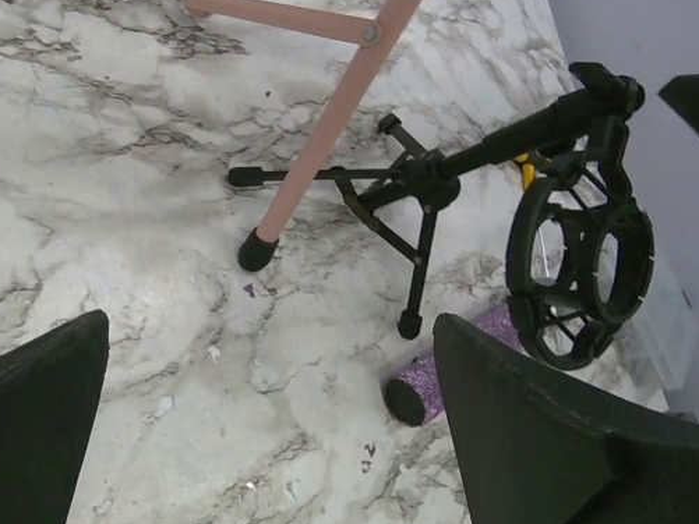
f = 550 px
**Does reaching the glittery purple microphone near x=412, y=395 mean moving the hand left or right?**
right

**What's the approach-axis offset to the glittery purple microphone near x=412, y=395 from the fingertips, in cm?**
around 8.0 cm

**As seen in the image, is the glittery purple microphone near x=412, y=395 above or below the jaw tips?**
below

